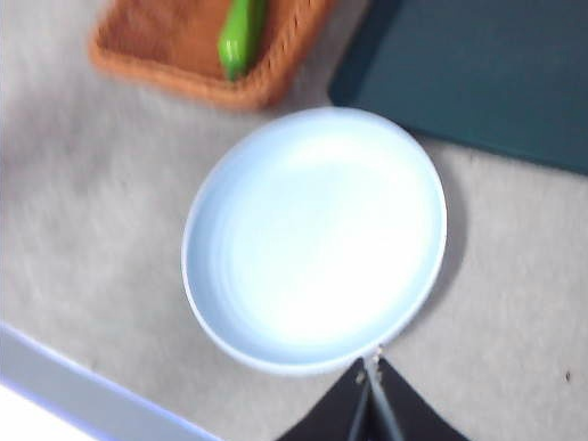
- Confirm or deny: the empty blue plate located at (x=317, y=234) is wider than 49 centimetres. Write 1 for yes and 0 for no.
- 0
- camera to the empty blue plate located at (x=317, y=234) distance pls
No need to be exact.
- approximately 39 centimetres
- what is distance between the dark tray located at (x=544, y=80) and the empty blue plate located at (x=317, y=234)
No need to be exact.
- approximately 20 centimetres
